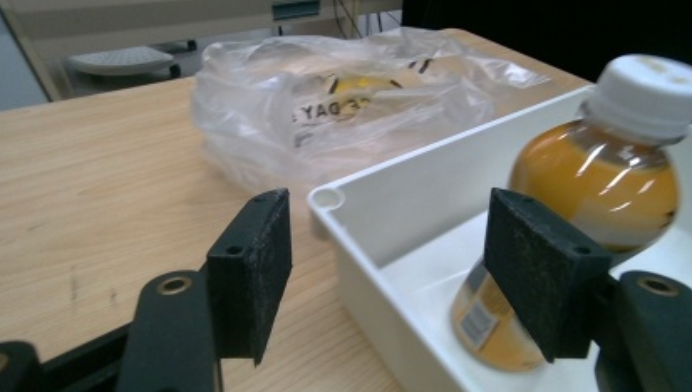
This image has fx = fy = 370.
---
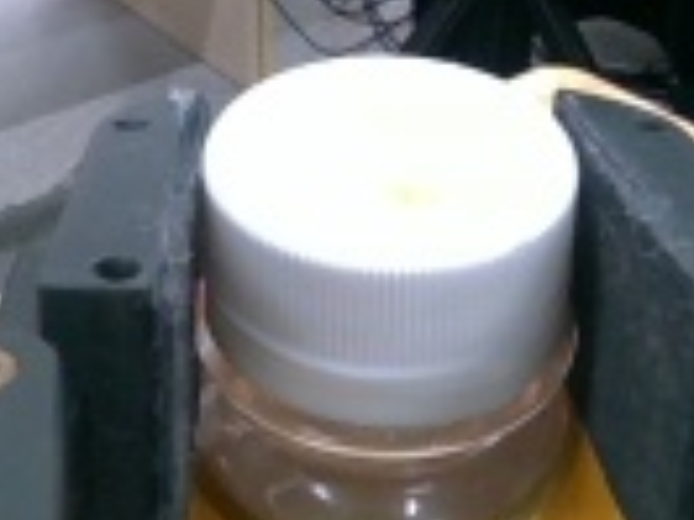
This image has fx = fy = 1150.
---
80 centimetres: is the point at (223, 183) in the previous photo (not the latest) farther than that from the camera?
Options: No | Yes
No
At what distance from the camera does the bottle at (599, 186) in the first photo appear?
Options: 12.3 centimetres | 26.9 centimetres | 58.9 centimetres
12.3 centimetres
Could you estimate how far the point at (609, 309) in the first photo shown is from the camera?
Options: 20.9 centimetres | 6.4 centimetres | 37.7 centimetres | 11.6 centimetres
6.4 centimetres
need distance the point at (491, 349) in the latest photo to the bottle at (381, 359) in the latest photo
0.8 centimetres
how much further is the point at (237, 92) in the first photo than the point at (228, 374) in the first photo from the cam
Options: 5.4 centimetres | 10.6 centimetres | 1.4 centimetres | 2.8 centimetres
5.4 centimetres
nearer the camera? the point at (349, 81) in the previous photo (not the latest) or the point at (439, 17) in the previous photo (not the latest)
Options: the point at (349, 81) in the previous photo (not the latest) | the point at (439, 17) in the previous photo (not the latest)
the point at (349, 81) in the previous photo (not the latest)
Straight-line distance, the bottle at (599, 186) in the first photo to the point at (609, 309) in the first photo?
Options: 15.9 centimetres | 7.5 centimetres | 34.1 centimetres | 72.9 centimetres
7.5 centimetres
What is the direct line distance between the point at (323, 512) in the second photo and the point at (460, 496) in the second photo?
1.0 centimetres
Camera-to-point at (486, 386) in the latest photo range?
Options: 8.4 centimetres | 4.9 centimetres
8.4 centimetres
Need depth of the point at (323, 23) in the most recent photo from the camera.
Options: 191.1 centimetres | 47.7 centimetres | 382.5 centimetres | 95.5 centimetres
191.1 centimetres
